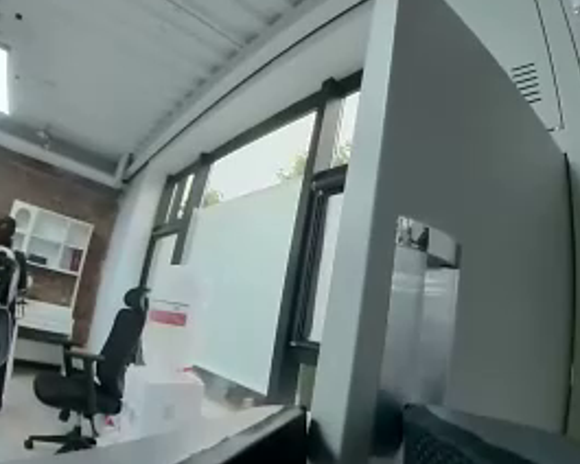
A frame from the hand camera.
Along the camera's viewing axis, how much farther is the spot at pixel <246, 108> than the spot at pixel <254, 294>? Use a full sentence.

The spot at pixel <246, 108> sits deeper in the scene than the spot at pixel <254, 294>, by 0.46 meters.

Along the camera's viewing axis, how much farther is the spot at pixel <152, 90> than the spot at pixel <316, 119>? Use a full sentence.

The spot at pixel <152, 90> sits deeper in the scene than the spot at pixel <316, 119>, by 0.98 meters.

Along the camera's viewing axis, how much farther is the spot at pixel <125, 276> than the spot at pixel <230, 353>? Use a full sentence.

The spot at pixel <125, 276> sits deeper in the scene than the spot at pixel <230, 353>, by 1.50 meters.

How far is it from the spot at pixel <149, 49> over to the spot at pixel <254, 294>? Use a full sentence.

The distance from the spot at pixel <149, 49> to the spot at pixel <254, 294> is 1.98 meters.

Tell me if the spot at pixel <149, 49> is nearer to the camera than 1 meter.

No

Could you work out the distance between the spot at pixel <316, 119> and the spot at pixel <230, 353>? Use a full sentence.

The segment joining the spot at pixel <316, 119> and the spot at pixel <230, 353> has a length of 1.52 meters.

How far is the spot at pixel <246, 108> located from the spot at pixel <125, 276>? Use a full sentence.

A string stretched from the spot at pixel <246, 108> to the spot at pixel <125, 276> would measure 2.29 meters.

